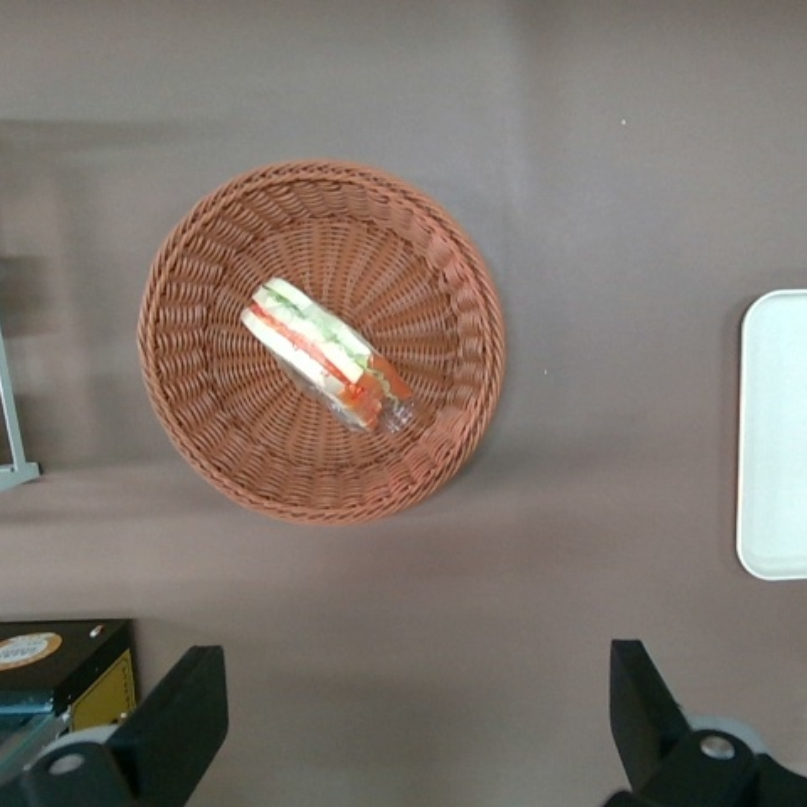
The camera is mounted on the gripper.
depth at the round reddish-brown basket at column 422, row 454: 56.4 centimeters.
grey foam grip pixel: Not in the image.
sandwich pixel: column 321, row 352
